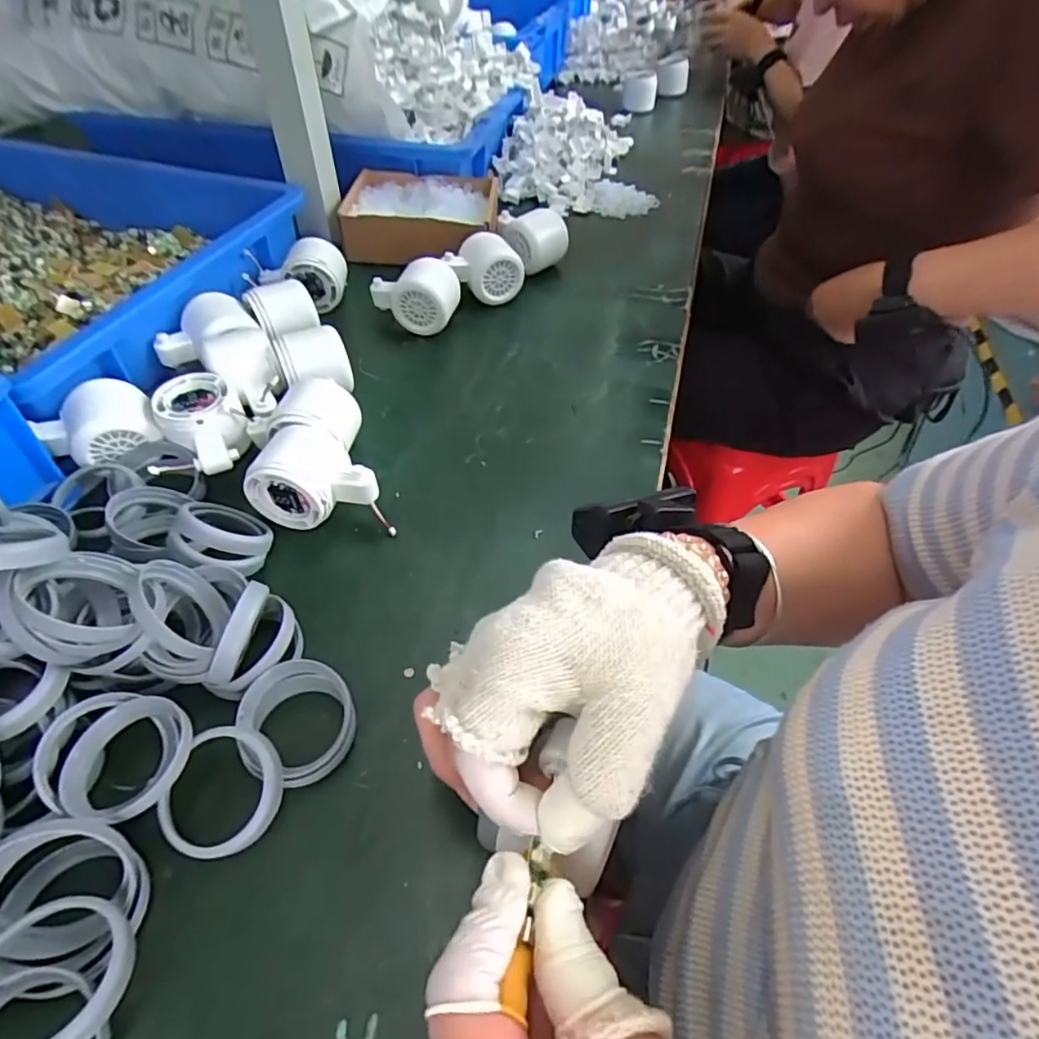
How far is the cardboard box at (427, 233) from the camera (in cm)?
68.5
